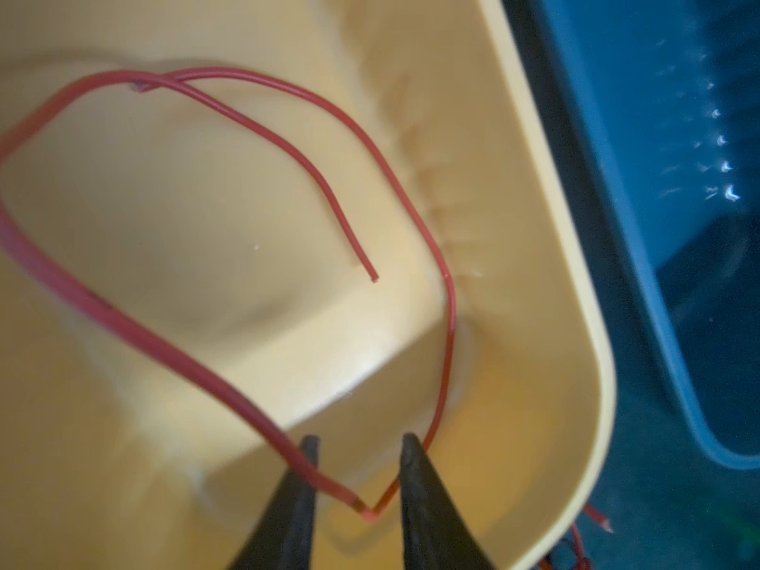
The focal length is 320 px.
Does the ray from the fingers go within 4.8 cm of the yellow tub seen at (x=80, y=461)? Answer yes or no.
No.

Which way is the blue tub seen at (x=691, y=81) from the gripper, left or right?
right

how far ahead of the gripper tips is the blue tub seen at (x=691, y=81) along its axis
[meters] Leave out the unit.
0.131

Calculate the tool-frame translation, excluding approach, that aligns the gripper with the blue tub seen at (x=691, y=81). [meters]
0.181 right; 0.098 up

